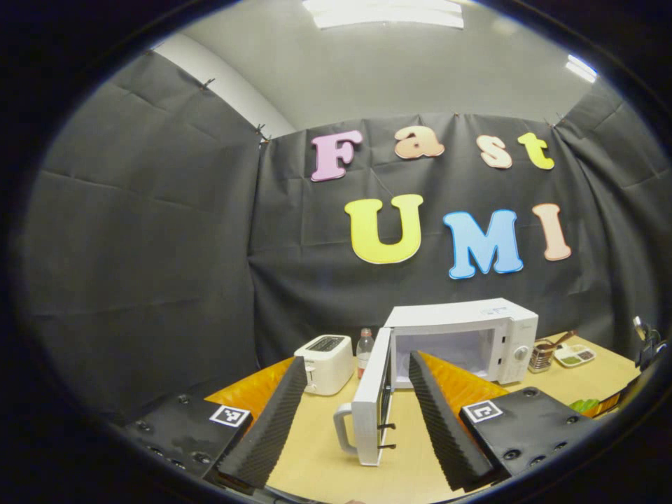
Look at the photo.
Operator: does pixel column 408, row 106 sit closer to the lens than pixel column 516, row 222 does
Answer yes or no.
Robot: No
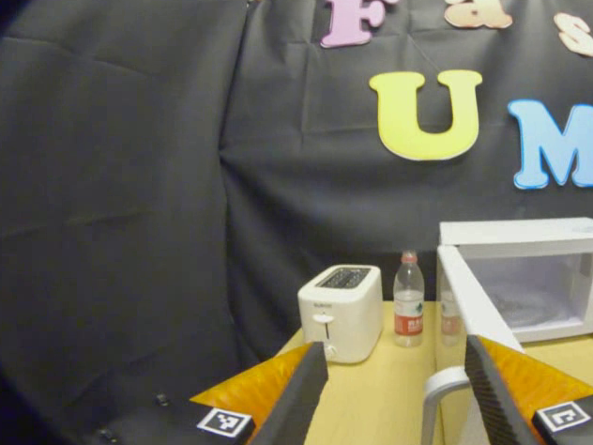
Operator: does pixel column 492, row 231 sit closer to the lens than pixel column 388, row 257 does
Answer yes or no.
Robot: Yes
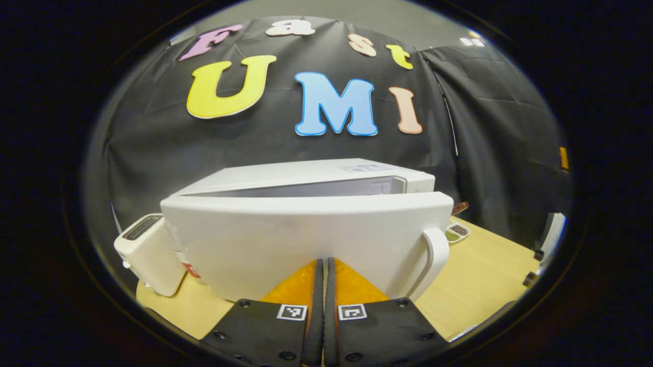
Operator: does pixel column 337, row 201 sit closer to the lens than pixel column 216, row 96 does
Answer yes or no.
Robot: Yes
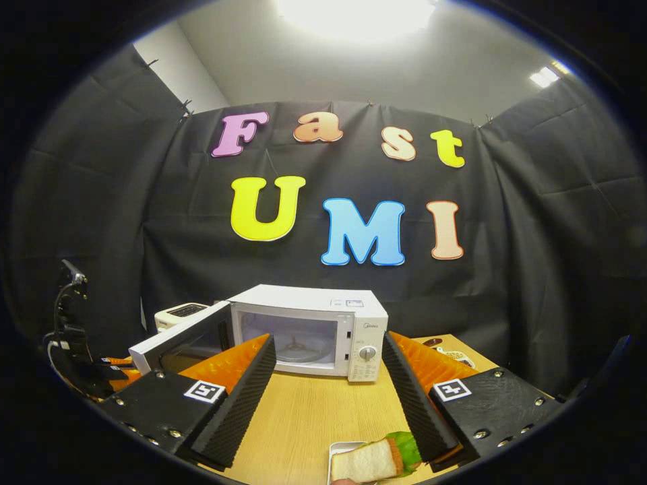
Operator: does pixel column 191, row 203 sit closer to the lens than pixel column 224, row 310 does
Answer yes or no.
Robot: No
